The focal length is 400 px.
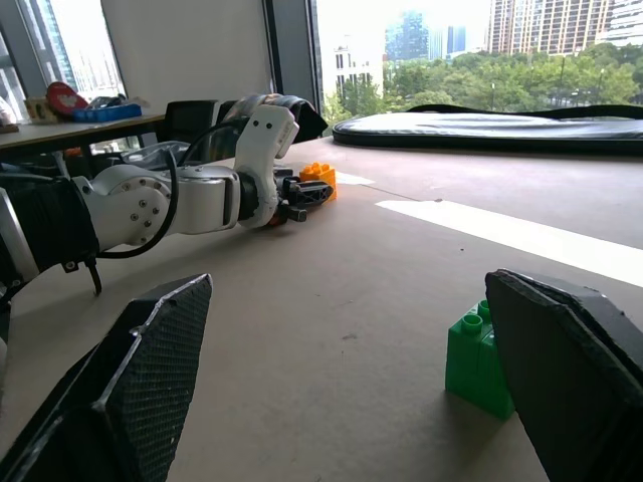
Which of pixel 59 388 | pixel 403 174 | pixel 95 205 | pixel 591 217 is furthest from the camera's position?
pixel 403 174

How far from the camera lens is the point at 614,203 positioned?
1.285 feet

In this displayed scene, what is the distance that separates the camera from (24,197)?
0.26 m

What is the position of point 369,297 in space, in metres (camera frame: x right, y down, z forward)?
(0.038, 0.040, 0.284)

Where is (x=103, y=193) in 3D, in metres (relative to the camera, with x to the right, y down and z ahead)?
(-0.152, -0.034, 0.287)

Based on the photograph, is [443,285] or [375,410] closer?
[375,410]

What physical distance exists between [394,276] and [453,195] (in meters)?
0.20

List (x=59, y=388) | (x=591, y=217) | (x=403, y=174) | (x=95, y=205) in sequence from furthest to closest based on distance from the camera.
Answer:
(x=403, y=174)
(x=591, y=217)
(x=95, y=205)
(x=59, y=388)

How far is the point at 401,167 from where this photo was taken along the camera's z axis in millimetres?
591

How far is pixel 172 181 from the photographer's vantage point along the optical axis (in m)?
0.31

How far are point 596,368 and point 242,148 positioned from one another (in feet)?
1.16

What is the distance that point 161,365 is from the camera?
0.07 m

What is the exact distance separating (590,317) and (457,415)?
0.450 feet

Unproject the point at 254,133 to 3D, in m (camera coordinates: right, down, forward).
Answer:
(-0.057, -0.102, 0.379)

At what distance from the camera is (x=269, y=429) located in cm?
19.1

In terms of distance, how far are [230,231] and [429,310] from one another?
9.50 inches

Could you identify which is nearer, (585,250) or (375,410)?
(375,410)

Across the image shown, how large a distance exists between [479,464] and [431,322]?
98mm

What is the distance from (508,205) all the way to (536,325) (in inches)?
14.80

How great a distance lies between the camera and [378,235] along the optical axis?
1.246 ft

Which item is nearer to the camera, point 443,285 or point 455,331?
point 455,331

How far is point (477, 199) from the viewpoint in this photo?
43.9 cm

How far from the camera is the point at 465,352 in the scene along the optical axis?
181 millimetres
